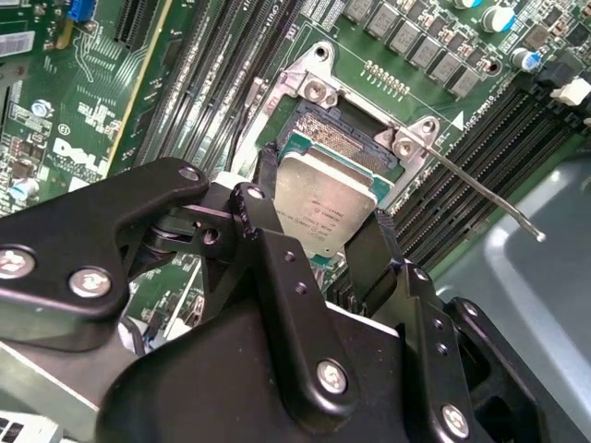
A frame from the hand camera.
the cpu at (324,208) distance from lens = 14.8 cm.
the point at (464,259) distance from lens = 19.4 cm.
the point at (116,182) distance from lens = 8.7 cm.
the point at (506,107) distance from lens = 14.9 cm.
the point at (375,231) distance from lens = 14.5 cm.
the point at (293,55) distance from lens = 14.6 cm.
